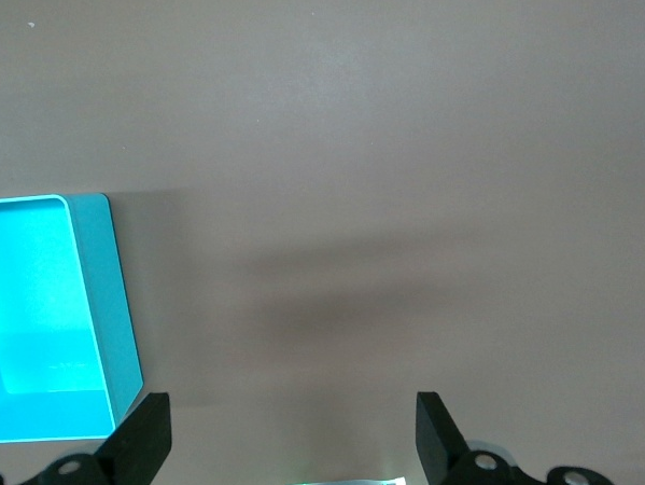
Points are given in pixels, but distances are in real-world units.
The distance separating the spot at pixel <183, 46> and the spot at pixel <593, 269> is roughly sixty-two centimetres.
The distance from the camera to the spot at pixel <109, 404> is fifty-three centimetres.
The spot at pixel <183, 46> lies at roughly fifty-two centimetres from the camera.
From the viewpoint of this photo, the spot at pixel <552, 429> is sixty-three centimetres away.
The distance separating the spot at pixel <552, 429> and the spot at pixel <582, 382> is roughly nine centimetres.
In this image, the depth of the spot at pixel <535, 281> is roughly fifty-eight centimetres.
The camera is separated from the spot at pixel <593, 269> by fifty-seven centimetres.
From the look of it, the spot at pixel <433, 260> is fifty-eight centimetres from the camera.
